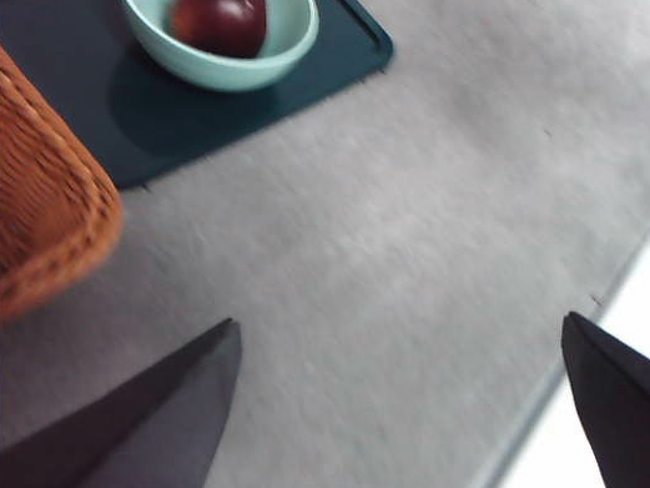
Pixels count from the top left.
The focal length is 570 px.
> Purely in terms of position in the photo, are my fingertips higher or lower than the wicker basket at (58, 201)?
Lower
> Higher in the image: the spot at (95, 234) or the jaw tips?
The spot at (95, 234)
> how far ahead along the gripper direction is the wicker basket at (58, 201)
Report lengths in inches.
Approx. 6 in
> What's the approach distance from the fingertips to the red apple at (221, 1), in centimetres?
Approx. 27 cm
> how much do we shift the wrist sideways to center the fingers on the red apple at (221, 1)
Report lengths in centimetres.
11 cm to the left
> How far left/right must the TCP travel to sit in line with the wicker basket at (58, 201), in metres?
0.16 m to the left
